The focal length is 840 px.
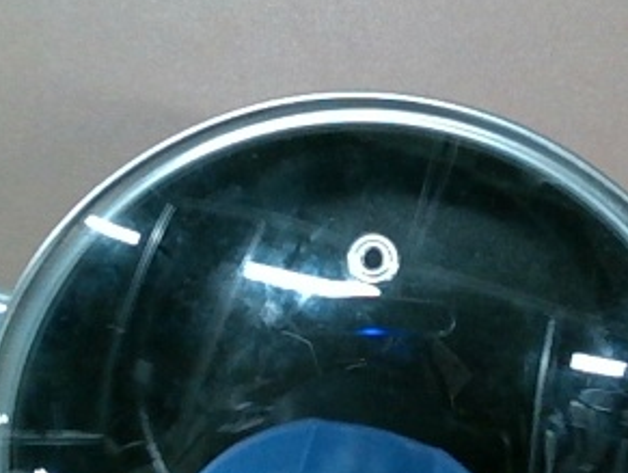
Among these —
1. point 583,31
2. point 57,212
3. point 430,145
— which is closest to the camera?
point 430,145

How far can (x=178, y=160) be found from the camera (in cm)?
18.1

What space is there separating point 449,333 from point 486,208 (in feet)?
0.091

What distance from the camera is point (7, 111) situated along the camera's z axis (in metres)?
0.273

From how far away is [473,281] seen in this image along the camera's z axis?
0.177 meters

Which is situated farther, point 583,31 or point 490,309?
point 583,31

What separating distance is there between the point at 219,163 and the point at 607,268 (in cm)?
8.6

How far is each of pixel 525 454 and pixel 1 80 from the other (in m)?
0.198

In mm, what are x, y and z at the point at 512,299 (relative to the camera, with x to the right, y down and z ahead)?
(43, 13, 177)

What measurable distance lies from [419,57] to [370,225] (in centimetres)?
9.6

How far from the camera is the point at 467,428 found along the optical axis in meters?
0.168

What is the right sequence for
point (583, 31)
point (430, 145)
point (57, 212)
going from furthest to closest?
point (57, 212) → point (583, 31) → point (430, 145)

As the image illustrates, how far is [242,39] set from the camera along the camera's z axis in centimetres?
26.2

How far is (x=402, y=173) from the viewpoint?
177 millimetres

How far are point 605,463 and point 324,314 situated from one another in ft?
0.225

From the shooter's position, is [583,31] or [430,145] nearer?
[430,145]

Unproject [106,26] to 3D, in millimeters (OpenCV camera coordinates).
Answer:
(-64, -66, 267)

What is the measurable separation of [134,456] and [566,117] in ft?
0.521

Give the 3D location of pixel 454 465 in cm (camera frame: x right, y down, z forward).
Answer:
(2.3, 3.7, 13.6)

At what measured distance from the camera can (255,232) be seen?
18.2 cm

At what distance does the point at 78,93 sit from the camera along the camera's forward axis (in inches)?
10.64

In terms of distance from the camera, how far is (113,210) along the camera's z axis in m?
0.184

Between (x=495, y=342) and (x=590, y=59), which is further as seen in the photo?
(x=590, y=59)
